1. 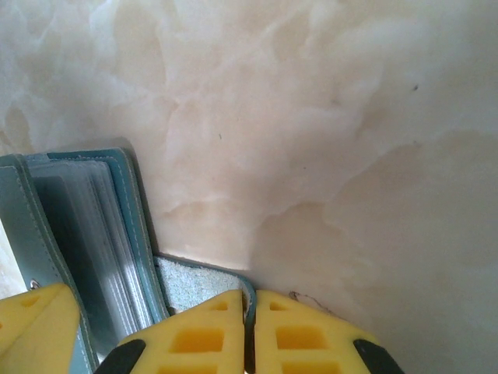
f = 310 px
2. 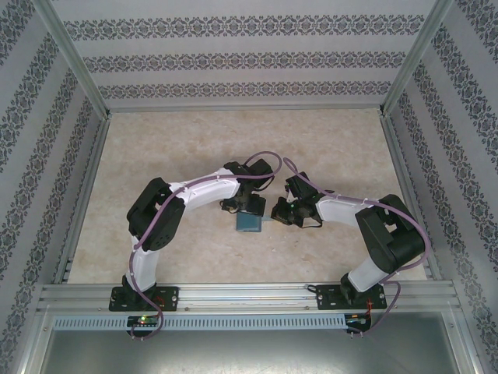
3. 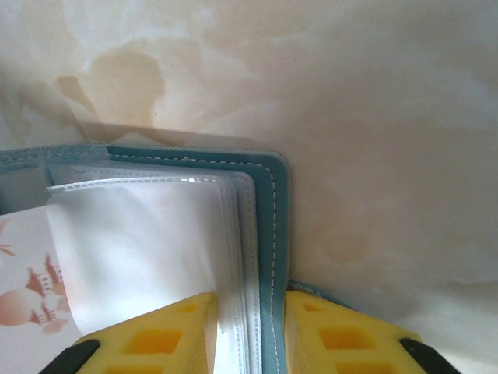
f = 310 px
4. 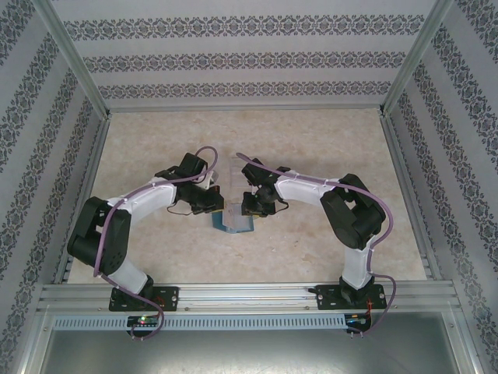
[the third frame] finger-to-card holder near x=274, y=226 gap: 2.9 centimetres.
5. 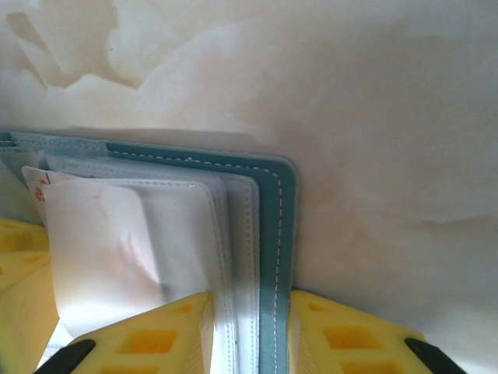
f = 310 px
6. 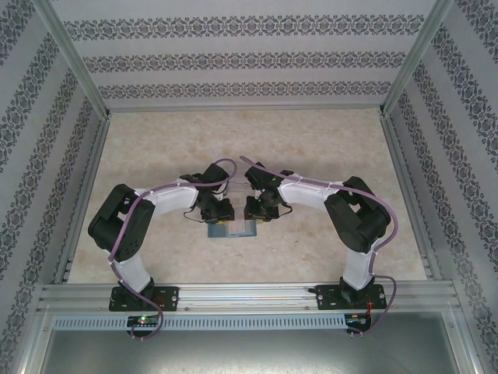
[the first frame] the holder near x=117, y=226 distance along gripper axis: 2.1 centimetres.
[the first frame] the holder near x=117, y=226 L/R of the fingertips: Left.
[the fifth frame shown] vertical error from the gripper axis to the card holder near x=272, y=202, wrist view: 3.6 centimetres up.
